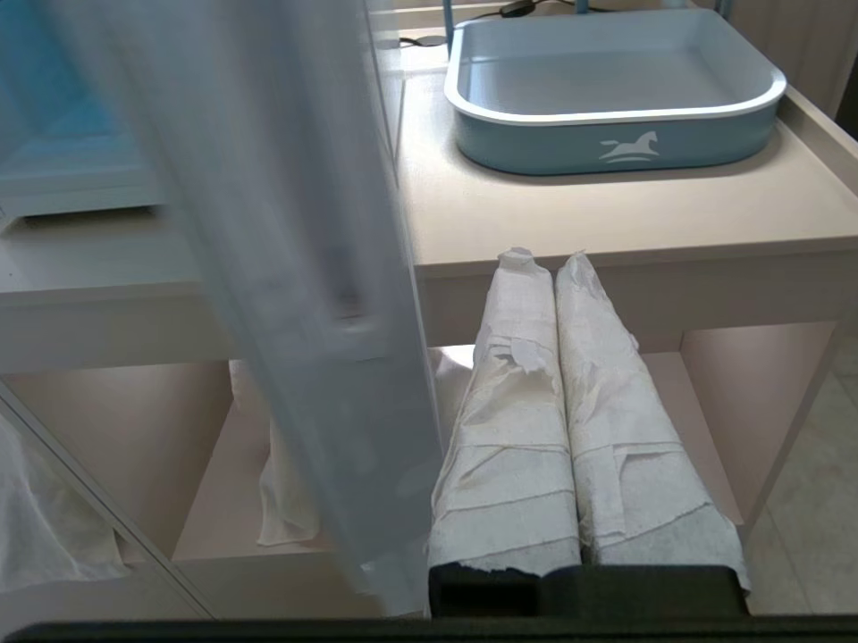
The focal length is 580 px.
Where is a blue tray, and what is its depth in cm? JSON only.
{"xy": [616, 90], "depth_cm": 72.6}
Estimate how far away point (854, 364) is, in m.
1.531
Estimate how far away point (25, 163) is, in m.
0.525
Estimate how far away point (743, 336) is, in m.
0.780
